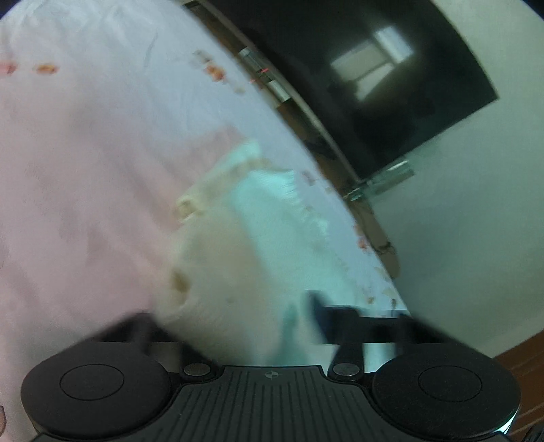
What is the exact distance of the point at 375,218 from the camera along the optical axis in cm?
113.3

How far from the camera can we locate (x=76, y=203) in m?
0.097

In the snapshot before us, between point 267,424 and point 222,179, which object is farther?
point 222,179

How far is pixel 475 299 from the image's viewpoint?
116.1 centimetres

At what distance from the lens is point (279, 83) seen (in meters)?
0.800

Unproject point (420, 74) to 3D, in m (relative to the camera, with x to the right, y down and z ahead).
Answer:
(0.500, -0.545, 0.620)

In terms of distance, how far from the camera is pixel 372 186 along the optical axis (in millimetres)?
1000

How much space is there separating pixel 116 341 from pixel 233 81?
0.388 metres

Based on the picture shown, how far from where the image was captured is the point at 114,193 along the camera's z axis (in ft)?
0.389

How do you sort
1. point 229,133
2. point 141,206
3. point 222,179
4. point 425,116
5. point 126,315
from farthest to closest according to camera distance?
point 425,116, point 229,133, point 222,179, point 141,206, point 126,315

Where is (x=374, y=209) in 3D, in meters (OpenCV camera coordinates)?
(0.486, -0.127, 1.149)

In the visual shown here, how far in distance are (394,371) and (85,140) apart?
0.587 ft

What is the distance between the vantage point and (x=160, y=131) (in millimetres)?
169

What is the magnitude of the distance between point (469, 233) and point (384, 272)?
3.151 ft

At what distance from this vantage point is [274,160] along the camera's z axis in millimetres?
315

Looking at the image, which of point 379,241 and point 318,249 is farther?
point 379,241

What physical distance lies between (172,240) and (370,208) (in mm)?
1138

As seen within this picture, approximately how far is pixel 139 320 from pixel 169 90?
0.213 metres

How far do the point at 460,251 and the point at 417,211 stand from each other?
14.23 inches

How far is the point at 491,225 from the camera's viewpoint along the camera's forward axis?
96.8 cm

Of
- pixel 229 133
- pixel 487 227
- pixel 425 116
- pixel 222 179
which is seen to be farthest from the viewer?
pixel 487 227

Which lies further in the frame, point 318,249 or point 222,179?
point 318,249

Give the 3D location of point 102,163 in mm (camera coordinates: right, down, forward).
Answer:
(-98, -42, 118)
